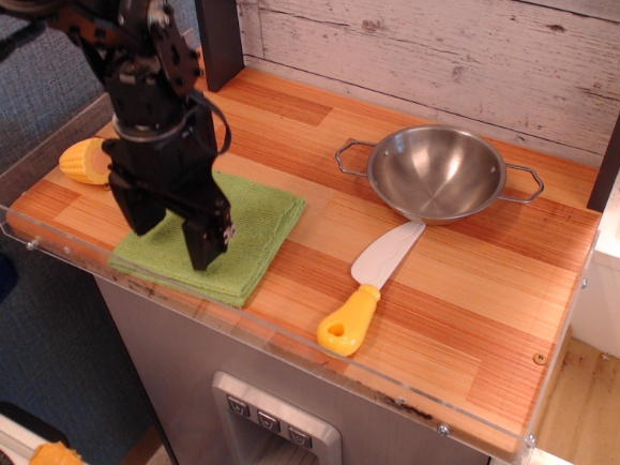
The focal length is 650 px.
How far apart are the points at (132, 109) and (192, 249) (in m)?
0.100
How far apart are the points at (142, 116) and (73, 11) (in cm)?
9.6
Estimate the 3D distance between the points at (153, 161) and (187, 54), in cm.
6.5
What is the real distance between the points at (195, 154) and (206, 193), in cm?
2.7
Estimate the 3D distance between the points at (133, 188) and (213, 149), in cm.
6.1
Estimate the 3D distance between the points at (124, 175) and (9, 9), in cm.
16.0
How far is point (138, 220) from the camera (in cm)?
44.4
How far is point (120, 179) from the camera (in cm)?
41.9
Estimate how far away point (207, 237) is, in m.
0.401
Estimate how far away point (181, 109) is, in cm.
37.4
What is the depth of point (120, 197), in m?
0.427
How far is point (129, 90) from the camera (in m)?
0.345
